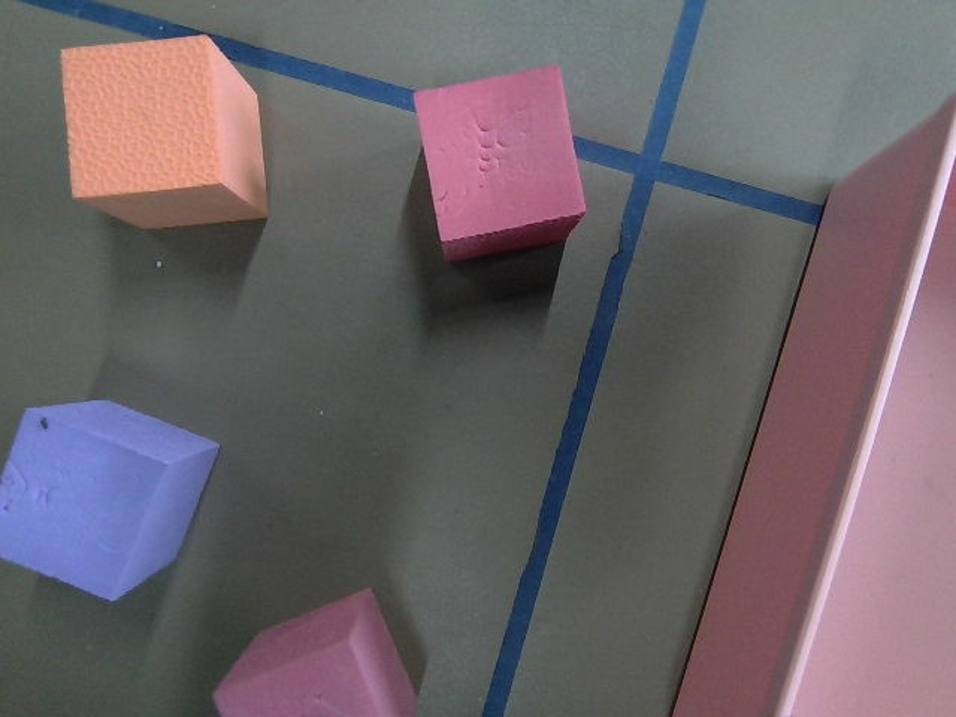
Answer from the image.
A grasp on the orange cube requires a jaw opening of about 8.2 cm.
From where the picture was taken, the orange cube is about 27.5 cm away.
